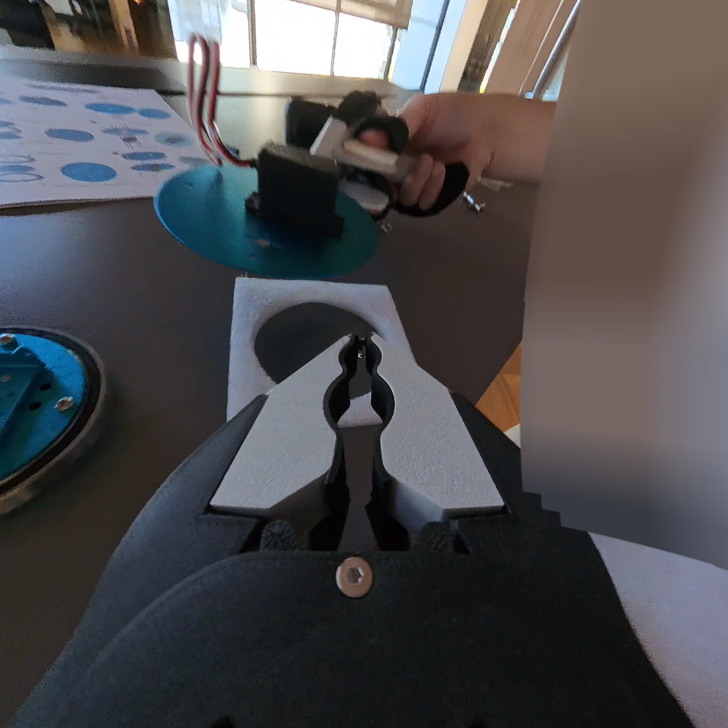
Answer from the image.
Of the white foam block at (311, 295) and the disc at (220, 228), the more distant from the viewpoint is the white foam block.
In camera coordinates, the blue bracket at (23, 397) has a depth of 13 centimetres.
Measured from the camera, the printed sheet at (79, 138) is 31 centimetres away.
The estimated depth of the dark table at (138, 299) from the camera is 20 centimetres.
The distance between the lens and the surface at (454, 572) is 5 centimetres.
